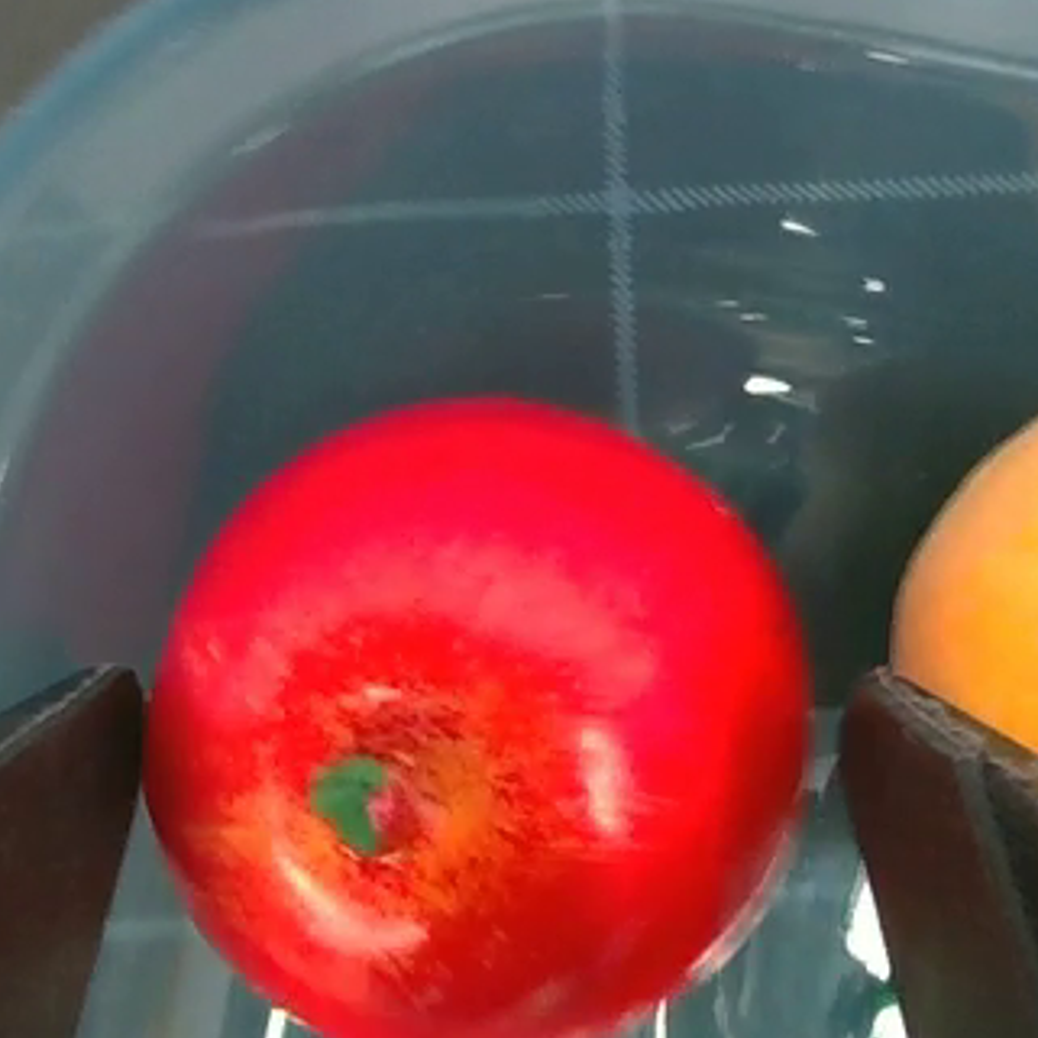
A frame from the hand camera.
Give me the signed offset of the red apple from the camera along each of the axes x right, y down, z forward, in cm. (-0.3, 1.7, 12.5)
